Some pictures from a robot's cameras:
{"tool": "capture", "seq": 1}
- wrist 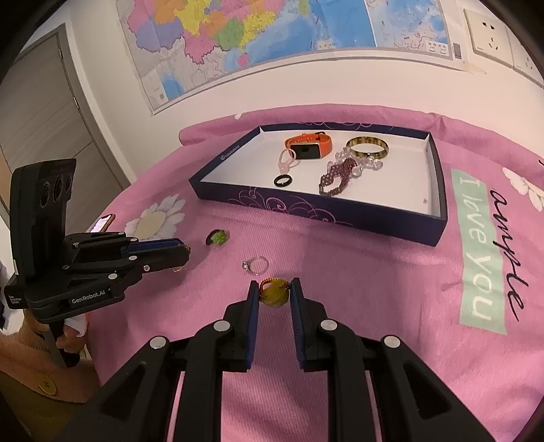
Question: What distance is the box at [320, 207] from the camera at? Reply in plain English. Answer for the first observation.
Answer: By my estimate, the box at [320, 207] is 17.6 cm from the camera.

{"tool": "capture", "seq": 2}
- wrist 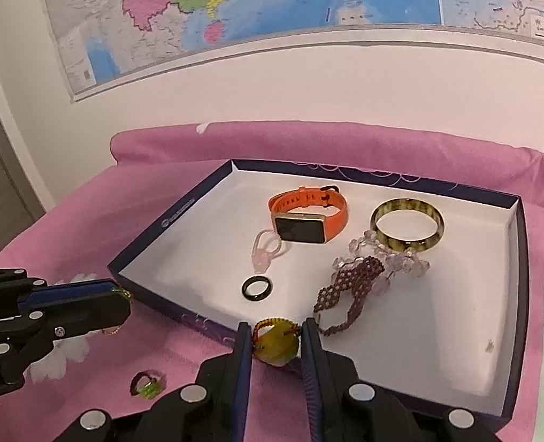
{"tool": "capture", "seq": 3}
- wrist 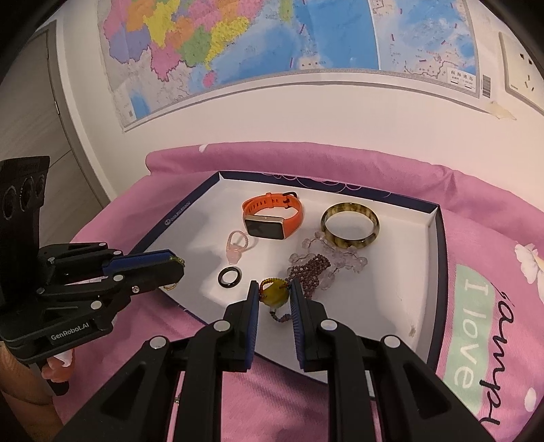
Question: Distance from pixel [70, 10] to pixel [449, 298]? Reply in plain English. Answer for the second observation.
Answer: As the crow flies, pixel [449, 298] to pixel [70, 10] is 78.5 cm.

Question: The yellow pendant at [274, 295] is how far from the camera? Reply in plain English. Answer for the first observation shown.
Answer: Along the camera's viewing axis, the yellow pendant at [274, 295] is 12.0 cm out.

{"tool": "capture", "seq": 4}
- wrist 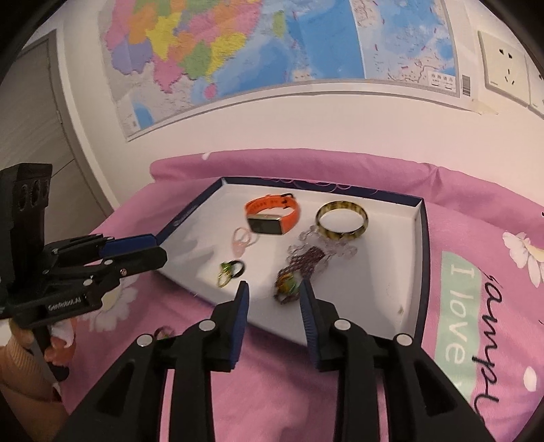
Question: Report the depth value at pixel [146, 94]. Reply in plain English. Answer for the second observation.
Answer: Looking through the camera, pixel [146, 94] is about 51.8 cm away.

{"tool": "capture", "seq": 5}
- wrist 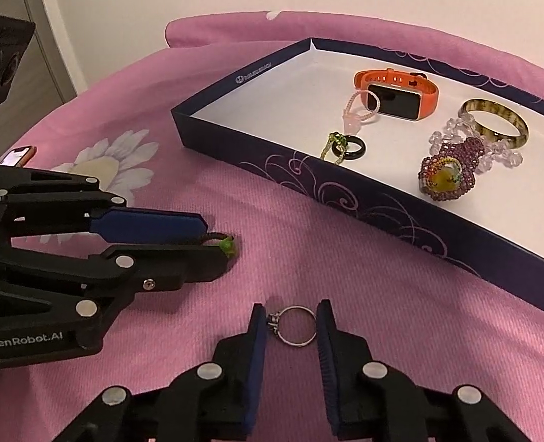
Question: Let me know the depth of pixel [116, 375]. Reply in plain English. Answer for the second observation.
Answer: The estimated depth of pixel [116, 375] from the camera is 19.6 cm.

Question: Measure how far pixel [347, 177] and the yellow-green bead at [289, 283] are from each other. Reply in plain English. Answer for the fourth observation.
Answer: In the real scene, pixel [347, 177] and the yellow-green bead at [289, 283] are separated by 19.5 cm, point to point.

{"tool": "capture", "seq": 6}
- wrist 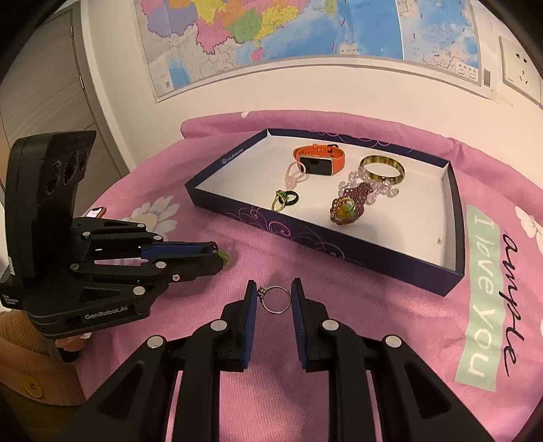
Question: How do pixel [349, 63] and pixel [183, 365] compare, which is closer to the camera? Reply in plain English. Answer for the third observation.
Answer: Measured from the camera, the closer of pixel [349, 63] and pixel [183, 365] is pixel [183, 365].

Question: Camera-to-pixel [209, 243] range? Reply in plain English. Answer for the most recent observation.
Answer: Pixel [209, 243] has a depth from the camera of 16.1 cm.

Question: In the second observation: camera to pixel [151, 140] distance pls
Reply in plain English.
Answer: The depth at pixel [151, 140] is 53.8 cm.

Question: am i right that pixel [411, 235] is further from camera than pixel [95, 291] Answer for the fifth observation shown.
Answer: yes

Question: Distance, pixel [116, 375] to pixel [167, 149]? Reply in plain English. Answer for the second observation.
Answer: The direct distance between pixel [116, 375] and pixel [167, 149] works out to 40.2 cm.

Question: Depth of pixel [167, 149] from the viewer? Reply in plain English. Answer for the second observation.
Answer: The range from the camera to pixel [167, 149] is 52.0 cm.

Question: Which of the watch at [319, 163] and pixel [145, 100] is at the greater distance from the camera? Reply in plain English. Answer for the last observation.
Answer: From the camera's viewpoint, the farther of the watch at [319, 163] and pixel [145, 100] is pixel [145, 100].

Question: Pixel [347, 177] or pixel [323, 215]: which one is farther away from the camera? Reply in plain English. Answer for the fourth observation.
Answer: Comparing how far pixel [347, 177] and pixel [323, 215] are from the camera, the farther is pixel [347, 177].

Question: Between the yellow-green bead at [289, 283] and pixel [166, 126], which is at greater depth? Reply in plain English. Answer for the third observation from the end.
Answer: Between the yellow-green bead at [289, 283] and pixel [166, 126], the one lying at greater depth is pixel [166, 126].

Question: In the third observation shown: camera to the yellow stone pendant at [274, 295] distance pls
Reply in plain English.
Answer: The yellow stone pendant at [274, 295] sits 12.0 cm from the camera.

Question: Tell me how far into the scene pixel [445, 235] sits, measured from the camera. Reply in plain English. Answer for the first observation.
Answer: The estimated depth of pixel [445, 235] from the camera is 13.6 cm.

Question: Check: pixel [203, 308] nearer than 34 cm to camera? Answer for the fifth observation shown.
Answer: yes

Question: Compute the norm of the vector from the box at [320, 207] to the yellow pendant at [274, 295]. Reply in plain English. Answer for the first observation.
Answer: The yellow pendant at [274, 295] lies at a distance from the box at [320, 207] of about 9.1 cm.

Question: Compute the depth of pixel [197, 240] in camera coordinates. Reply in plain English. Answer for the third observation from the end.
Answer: Pixel [197, 240] is at a depth of 26.3 cm.

